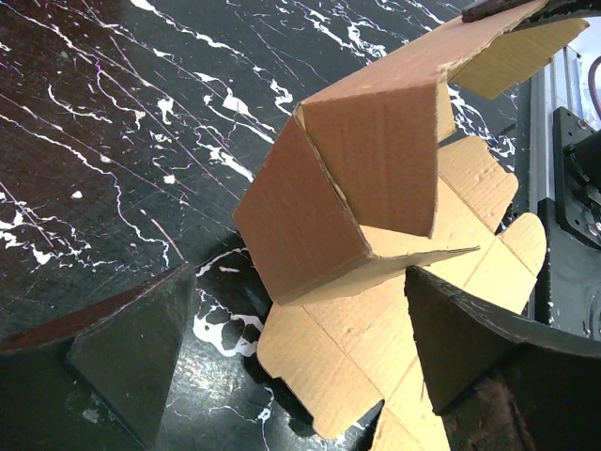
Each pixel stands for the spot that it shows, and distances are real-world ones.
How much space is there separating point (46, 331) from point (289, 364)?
0.441 ft

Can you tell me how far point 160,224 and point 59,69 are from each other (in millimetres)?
116

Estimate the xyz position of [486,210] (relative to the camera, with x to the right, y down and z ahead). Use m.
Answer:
(0.154, -0.015, 0.303)

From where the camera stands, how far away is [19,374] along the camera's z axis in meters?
0.06

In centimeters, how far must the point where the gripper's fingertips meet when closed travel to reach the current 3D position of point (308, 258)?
0.9

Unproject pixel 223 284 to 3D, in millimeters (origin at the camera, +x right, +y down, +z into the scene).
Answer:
(-44, 31, 203)

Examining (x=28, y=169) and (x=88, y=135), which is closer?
(x=28, y=169)

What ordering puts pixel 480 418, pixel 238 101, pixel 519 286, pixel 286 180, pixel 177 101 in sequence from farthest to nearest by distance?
1. pixel 519 286
2. pixel 238 101
3. pixel 177 101
4. pixel 286 180
5. pixel 480 418

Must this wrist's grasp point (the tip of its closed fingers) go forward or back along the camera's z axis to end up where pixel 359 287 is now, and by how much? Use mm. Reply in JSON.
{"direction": "forward", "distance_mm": 26}

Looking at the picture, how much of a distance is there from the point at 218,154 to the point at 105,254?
0.09 m

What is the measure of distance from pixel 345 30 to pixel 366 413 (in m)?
0.33

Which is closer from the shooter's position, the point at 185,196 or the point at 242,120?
the point at 185,196

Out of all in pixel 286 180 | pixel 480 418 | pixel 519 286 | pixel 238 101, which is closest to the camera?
pixel 480 418

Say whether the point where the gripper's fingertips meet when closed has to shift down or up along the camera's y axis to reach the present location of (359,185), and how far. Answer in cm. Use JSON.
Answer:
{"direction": "up", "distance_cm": 3.3}

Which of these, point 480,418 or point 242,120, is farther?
point 242,120

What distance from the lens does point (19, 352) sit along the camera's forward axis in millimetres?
60

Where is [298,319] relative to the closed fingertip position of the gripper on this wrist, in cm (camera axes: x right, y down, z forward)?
(0.0, 3.2, 5.8)

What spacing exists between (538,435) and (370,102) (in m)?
0.08

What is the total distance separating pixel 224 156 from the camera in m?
0.24

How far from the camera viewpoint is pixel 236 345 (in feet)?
0.63

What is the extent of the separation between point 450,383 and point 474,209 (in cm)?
22.8

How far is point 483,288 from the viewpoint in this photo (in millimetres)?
273

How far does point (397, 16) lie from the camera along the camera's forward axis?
0.41 m

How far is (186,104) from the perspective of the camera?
0.24m

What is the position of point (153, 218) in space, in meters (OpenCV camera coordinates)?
(-0.082, -0.006, 0.203)

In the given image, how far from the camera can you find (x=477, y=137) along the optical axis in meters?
0.35

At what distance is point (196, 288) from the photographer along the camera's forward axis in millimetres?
196
